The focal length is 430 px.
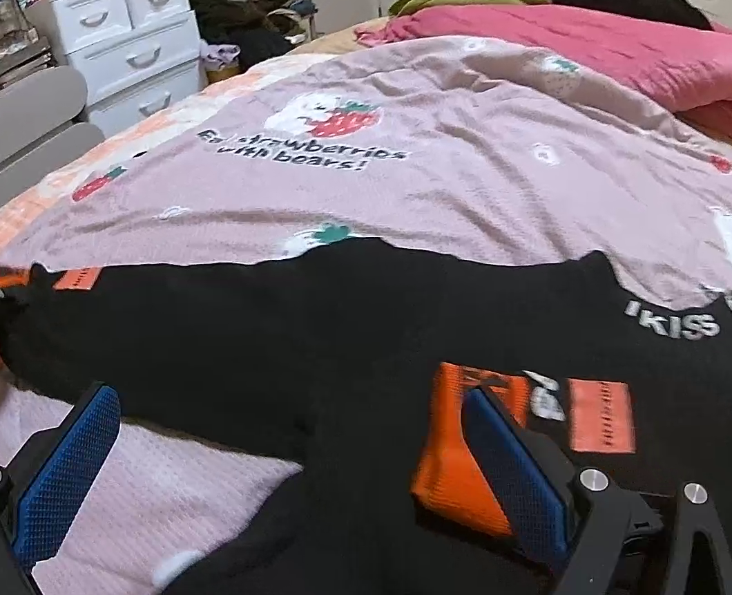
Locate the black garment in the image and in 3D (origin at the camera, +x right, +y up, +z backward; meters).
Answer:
(329, 341), at (-0.021, -0.026, -0.247)

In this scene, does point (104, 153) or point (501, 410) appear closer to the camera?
point (501, 410)

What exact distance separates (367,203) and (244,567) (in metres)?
0.298

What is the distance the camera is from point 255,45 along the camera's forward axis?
1.430 metres

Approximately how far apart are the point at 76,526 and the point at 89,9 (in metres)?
1.431

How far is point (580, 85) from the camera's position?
50.8 cm

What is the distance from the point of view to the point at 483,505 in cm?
17.0

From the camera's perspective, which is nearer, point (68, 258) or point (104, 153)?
point (68, 258)

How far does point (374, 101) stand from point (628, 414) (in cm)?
48.9

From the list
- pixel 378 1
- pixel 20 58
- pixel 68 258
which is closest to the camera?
pixel 68 258

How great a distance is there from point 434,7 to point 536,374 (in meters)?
0.945

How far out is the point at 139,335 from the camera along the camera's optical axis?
0.840 feet

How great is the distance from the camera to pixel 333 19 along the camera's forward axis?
8.304 feet

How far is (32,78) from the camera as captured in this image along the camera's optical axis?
0.796m

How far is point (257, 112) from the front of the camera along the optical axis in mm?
544

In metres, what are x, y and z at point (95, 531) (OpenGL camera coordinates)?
(-0.132, -0.126, -0.162)

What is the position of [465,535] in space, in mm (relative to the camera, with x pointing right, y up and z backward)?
(51, -112, -175)

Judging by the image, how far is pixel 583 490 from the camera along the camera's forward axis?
70mm
